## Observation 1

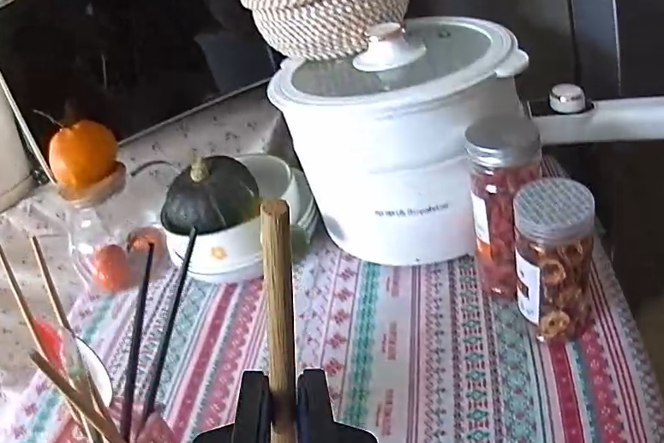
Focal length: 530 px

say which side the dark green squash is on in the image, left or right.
left
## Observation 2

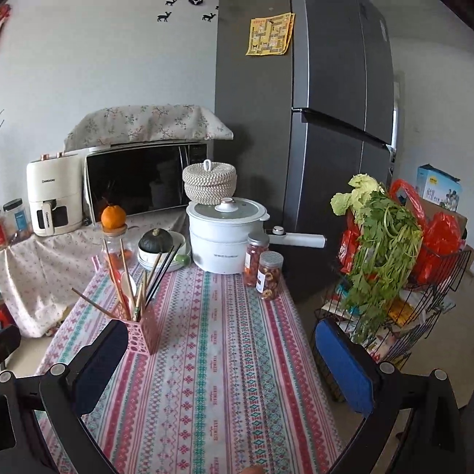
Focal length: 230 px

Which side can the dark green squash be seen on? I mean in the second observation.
left
